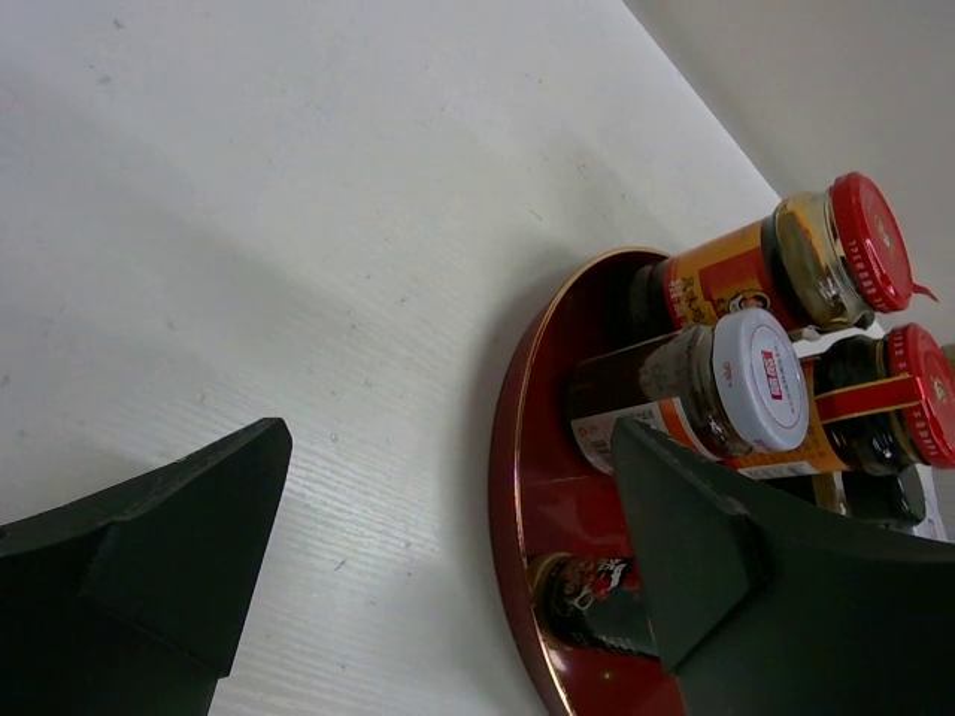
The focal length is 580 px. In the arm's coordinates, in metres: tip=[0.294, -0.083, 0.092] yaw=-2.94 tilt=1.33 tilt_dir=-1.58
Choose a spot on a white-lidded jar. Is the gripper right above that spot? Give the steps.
White-lidded jar: pixel (731, 387)
Where the gripper would land: (308, 475)
Gap right in the image ≈ 0.124 m
Gap up in the image ≈ 0.035 m
Image right, in the arm's axes = (cos(yaw), sin(yaw)) = (cos(-2.94), sin(-2.94)) = (-0.980, -0.200)
Image up, in the arm's axes = (-sin(yaw), cos(yaw)) = (0.200, -0.980)
Move = gap right · image right + gap up · image up = 0.124 · (-0.980, -0.200) + 0.035 · (0.200, -0.980) = (-0.115, -0.059) m
Goal = tip + move = (0.294, -0.083) + (-0.115, -0.059) = (0.179, -0.142) m
Distance to move = √((-0.115)² + (-0.059)²) = 0.129 m
Lined up (within 0.02 m)? 0.129 ≥ 0.02, so no
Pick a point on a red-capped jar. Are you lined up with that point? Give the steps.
Red-capped jar: pixel (805, 255)
Where the gripper would land: (308, 475)
Gap right in the image ≈ 0.162 m
Gap up in the image ≈ 0.097 m
Image right, in the arm's axes = (cos(yaw), sin(yaw)) = (cos(-2.94), sin(-2.94)) = (-0.980, -0.200)
Image up, in the arm's axes = (-sin(yaw), cos(yaw)) = (0.200, -0.980)
Move = gap right · image right + gap up · image up = 0.162 · (-0.980, -0.200) + 0.097 · (0.200, -0.980) = (-0.139, -0.127) m
Goal = tip + move = (0.294, -0.083) + (-0.139, -0.127) = (0.155, -0.210) m
Distance to move = √((-0.139)² + (-0.127)²) = 0.188 m
Lined up (within 0.02 m)? 0.188 ≥ 0.02, so no
